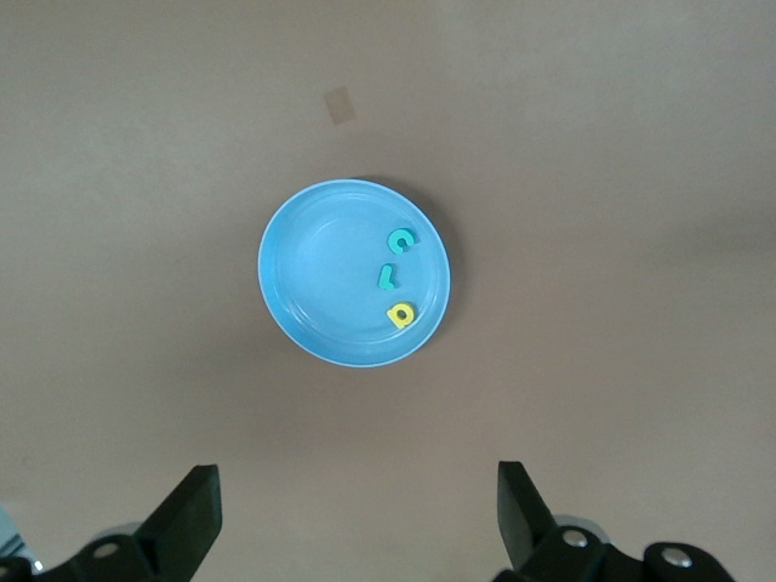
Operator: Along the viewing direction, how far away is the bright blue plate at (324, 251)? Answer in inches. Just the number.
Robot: 19.0
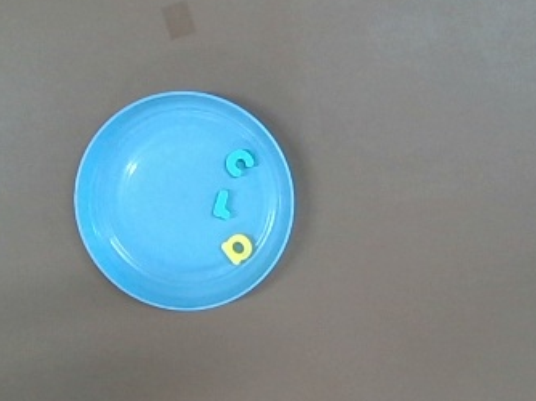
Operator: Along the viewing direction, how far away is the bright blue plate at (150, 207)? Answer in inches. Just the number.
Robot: 22.6
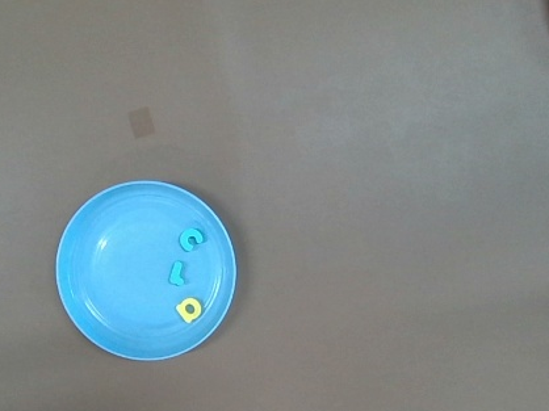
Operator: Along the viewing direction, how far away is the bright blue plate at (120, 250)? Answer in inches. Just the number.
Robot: 22.4
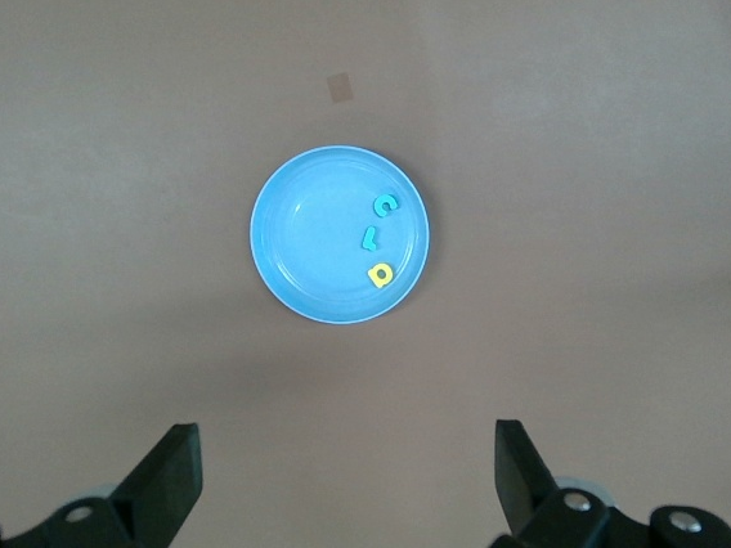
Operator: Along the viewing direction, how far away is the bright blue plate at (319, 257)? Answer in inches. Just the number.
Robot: 22.4
